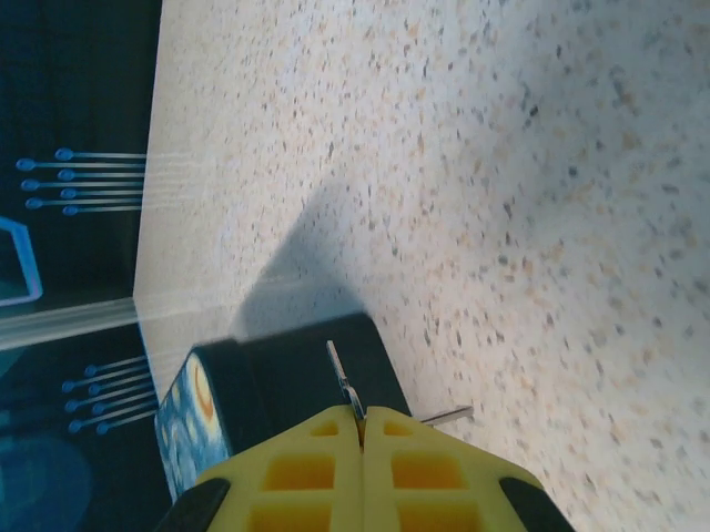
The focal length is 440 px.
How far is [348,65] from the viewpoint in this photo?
181 millimetres

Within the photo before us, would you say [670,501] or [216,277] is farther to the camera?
[216,277]

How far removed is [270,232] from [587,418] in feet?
0.661

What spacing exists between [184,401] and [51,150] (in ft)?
1.524

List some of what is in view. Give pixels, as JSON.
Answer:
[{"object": "key", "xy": [345, 386]}]

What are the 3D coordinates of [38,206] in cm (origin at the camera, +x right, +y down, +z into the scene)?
(-41.8, -8.4, 56.4)

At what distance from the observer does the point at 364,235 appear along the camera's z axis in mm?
189

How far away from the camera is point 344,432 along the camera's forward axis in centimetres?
7.9

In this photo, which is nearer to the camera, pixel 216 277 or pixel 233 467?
pixel 233 467

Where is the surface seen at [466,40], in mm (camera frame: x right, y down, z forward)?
(33, -70, 131)

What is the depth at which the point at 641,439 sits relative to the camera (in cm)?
10.7

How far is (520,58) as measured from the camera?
118mm

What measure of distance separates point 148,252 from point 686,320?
64.5cm

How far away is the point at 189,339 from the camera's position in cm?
49.2

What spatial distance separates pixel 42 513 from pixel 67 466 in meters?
0.070

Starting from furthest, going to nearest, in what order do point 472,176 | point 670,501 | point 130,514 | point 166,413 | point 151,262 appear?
point 130,514 > point 151,262 > point 166,413 > point 472,176 > point 670,501

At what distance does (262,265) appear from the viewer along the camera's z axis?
28.7 centimetres

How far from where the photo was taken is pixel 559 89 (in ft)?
0.363
